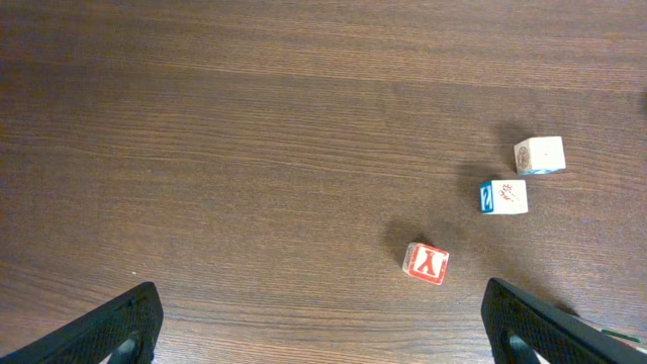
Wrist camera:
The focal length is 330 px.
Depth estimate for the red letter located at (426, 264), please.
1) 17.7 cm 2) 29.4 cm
2) 29.4 cm

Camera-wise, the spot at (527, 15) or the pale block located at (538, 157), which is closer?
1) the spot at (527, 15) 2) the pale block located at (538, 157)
2) the pale block located at (538, 157)

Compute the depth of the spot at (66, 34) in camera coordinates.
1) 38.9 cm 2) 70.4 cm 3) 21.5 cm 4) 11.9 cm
1) 38.9 cm

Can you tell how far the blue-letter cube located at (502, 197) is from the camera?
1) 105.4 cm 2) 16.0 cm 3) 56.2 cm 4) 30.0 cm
4) 30.0 cm

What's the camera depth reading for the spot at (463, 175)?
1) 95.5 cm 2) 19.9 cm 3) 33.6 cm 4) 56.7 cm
3) 33.6 cm

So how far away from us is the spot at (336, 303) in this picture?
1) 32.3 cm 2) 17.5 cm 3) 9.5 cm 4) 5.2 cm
1) 32.3 cm

